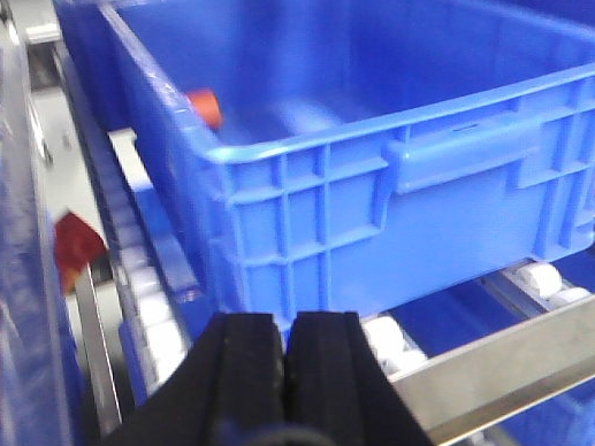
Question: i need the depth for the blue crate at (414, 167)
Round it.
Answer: Around 0.33 m

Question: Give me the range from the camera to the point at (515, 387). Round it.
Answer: Around 0.43 m

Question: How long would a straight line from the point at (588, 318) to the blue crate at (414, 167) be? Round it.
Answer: Around 0.20 m

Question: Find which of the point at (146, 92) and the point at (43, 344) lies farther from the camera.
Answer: The point at (146, 92)

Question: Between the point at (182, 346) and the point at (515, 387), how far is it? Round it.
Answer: Around 0.24 m

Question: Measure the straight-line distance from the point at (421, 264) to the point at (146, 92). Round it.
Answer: Around 0.25 m

